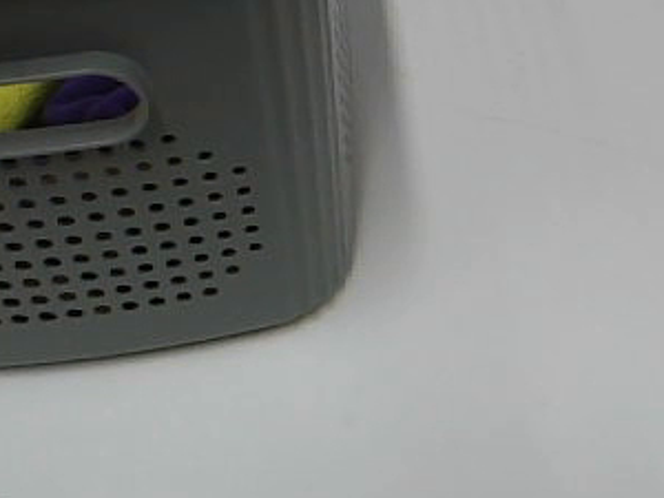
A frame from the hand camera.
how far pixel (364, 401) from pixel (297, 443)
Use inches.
1.2
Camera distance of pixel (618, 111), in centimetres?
51.6
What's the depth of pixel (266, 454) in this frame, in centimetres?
40.6
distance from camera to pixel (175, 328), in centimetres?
42.9
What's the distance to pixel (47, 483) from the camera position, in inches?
16.0
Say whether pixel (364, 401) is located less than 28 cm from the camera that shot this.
no
